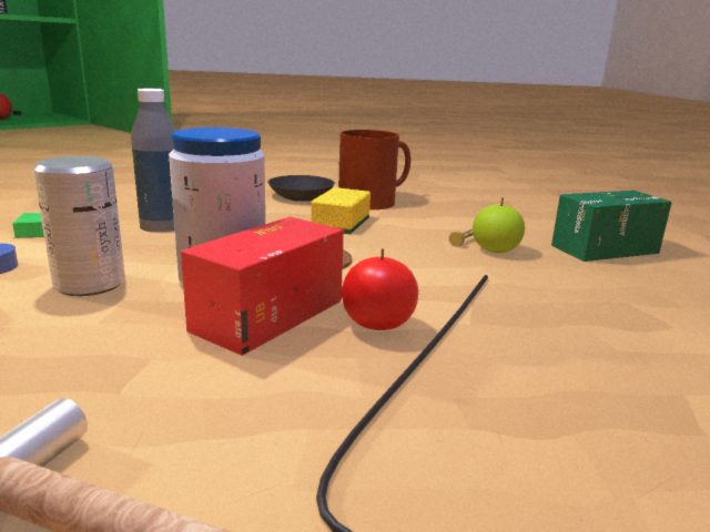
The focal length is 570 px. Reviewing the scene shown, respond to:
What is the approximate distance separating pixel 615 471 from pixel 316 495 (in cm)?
17.9

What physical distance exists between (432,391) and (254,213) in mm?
244

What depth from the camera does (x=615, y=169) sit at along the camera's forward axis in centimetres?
127.5

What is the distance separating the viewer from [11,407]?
0.376 m

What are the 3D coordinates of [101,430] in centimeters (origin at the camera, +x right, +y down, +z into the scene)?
(-15.9, 10.3, 35.8)

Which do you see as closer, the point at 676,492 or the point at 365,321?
the point at 676,492

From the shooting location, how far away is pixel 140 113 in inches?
27.16

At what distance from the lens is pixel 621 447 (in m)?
0.363

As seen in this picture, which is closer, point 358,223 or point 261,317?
point 261,317

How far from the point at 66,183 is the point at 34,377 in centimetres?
17.7

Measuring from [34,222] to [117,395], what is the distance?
39.1 centimetres

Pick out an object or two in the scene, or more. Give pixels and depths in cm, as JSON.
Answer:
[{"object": "sponge", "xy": [342, 208], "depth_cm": 74.2}, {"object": "jar", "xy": [215, 184], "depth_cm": 51.2}, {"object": "box", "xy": [610, 224], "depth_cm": 68.1}, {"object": "can", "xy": [80, 224], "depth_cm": 51.4}]

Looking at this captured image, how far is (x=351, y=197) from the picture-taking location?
77.6 centimetres

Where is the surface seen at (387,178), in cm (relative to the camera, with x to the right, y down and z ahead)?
(4.9, -13.1, 86.3)

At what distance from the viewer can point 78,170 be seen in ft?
1.642

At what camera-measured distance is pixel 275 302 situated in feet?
1.534

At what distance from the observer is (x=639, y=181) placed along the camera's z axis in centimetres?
115.8

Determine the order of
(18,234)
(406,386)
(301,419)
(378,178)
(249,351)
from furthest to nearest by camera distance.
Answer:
1. (378,178)
2. (18,234)
3. (249,351)
4. (406,386)
5. (301,419)
